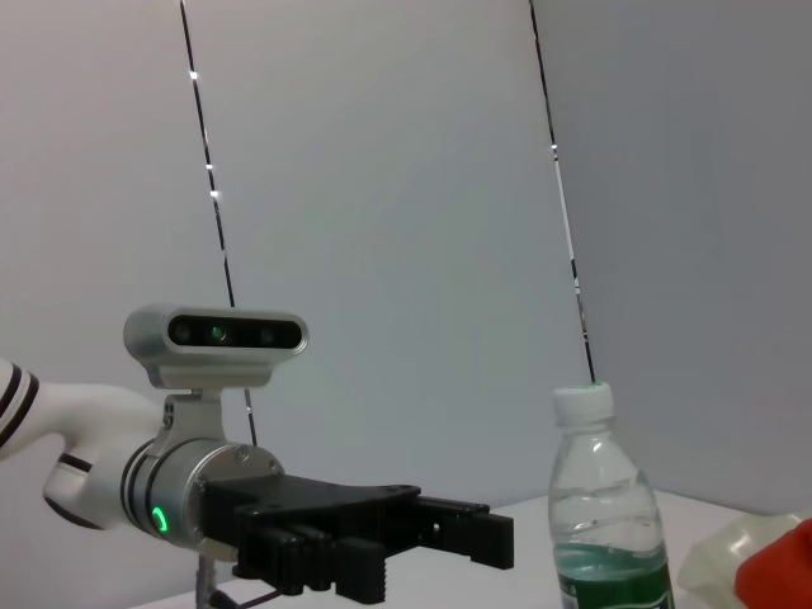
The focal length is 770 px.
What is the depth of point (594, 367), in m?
0.942
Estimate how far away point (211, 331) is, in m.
0.384
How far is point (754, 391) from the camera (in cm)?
70.9
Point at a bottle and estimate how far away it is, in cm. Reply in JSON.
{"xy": [604, 514], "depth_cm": 40.7}
